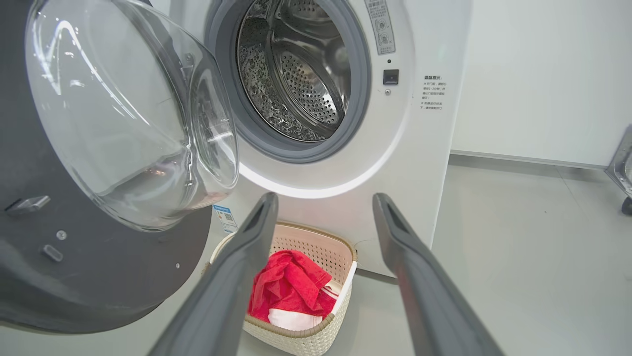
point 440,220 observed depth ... 691 mm
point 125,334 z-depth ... 494 mm
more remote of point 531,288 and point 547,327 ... point 531,288
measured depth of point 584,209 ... 655 mm
